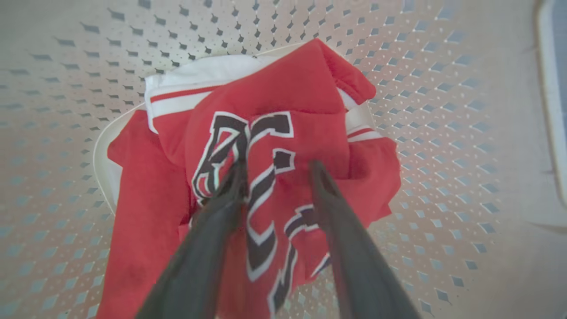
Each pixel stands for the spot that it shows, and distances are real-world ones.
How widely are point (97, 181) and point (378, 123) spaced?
0.843 ft

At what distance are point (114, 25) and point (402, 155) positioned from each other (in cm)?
21.8

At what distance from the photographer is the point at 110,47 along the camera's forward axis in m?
0.12

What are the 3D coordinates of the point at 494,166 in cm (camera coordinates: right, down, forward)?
(12.2, 0.8, 12.1)

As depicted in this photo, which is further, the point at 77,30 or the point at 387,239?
the point at 387,239

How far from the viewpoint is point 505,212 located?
0.12 meters

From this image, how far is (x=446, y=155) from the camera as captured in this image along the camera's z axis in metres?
0.15

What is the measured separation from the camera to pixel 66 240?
0.15 m

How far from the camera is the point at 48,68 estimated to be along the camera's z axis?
11.2 cm

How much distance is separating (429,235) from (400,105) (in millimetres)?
102

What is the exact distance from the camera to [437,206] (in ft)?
0.53

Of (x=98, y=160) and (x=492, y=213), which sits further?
(x=98, y=160)

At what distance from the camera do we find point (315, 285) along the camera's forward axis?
0.18 m

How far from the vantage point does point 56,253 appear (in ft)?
0.46

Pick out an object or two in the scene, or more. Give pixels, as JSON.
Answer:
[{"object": "red cloth", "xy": [288, 89]}]

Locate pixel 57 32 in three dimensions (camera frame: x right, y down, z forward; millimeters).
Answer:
(-105, -57, 96)

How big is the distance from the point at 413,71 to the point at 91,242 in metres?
0.27

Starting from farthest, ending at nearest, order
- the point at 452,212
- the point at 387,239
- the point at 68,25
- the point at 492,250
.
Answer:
the point at 387,239
the point at 452,212
the point at 492,250
the point at 68,25
